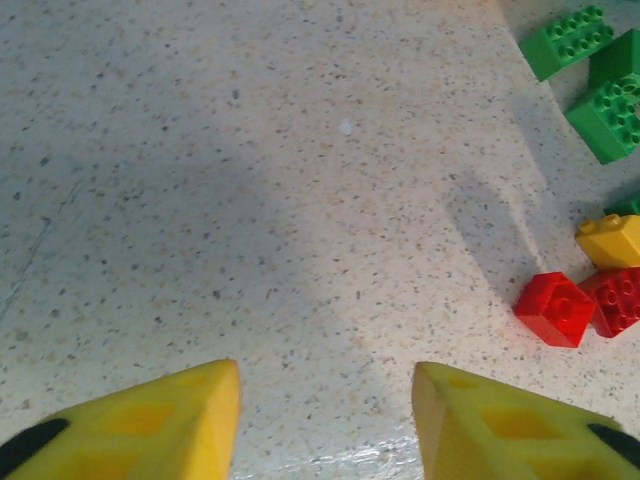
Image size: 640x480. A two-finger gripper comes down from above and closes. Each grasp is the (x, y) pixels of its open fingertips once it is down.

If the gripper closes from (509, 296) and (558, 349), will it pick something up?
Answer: Yes

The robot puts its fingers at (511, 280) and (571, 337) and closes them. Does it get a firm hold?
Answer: Yes

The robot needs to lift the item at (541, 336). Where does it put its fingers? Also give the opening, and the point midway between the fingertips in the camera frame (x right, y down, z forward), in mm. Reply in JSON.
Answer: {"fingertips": [[525, 362], [557, 262]], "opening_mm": 68, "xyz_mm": [136, 43, 236]}

